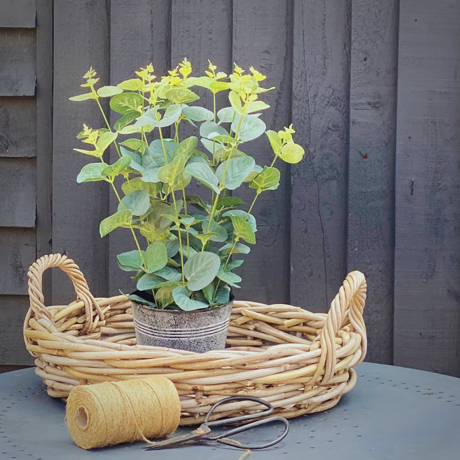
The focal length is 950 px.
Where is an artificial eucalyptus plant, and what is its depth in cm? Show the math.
Position in the image: (173, 167)
Opposite edges: (179, 64), (188, 309)
Span in pixels = √((188 − 179)² + (309 − 64)²) = 245 px
Actual span ≈ 34.9 cm
Depth = focal length × actual span ÷ span in pixels = 950 × 34.9 ÷ 245 = 135.3 cm
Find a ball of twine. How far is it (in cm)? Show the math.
Position in the image: (122, 411)
Opposite edges: (67, 420), (179, 402)
Span in pixels = √((179 − 67)² + (420 − 402)²) = 113 px
Actual span ≈ 14.1 cm
Depth = focal length × actual span ÷ span in pixels = 950 × 14.1 ÷ 113 = 118.5 cm
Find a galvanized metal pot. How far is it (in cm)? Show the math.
Position in the image: (183, 328)
Opposite edges: (134, 325), (227, 329)
Span in pixels = √((227 − 134)² + (329 − 325)²) = 93 px
Actual span ≈ 13.3 cm
Depth = focal length × actual span ÷ span in pixels = 950 × 13.3 ÷ 93 = 135.9 cm
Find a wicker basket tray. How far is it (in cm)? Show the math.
Position in the image: (200, 380)
Opposite edges: (23, 333), (363, 359)
Span in pixels = √((363 − 23)² + (359 − 333)²) = 341 px
Actual span ≈ 46.5 cm
Depth = focal length × actual span ÷ span in pixels = 950 × 46.5 ÷ 341 = 129.5 cm
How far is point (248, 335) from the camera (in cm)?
153.8
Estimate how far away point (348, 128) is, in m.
1.743
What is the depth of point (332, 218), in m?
1.758
